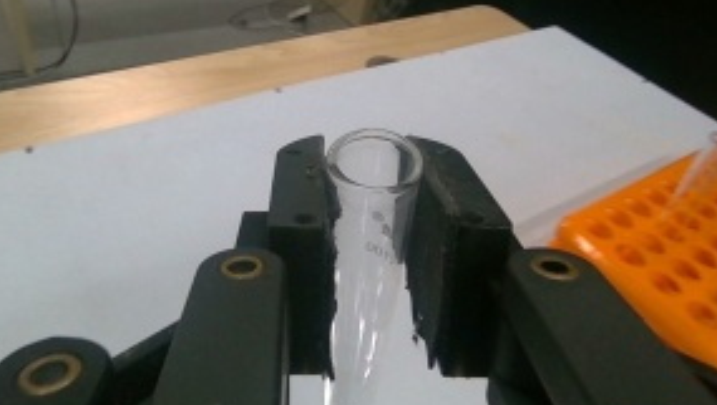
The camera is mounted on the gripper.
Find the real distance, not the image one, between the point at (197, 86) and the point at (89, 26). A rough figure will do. 56 inches
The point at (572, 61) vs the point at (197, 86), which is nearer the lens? The point at (197, 86)
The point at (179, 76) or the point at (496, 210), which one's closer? The point at (496, 210)
